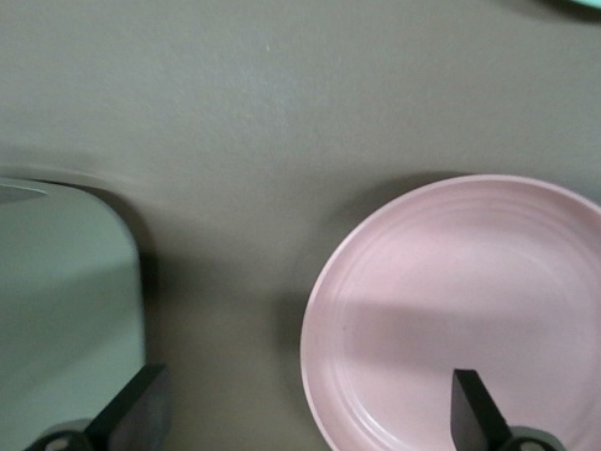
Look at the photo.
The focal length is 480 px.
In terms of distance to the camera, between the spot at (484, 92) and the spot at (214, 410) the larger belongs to the spot at (214, 410).
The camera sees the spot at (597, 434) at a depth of 272 millimeters.
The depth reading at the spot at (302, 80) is 264 millimeters.
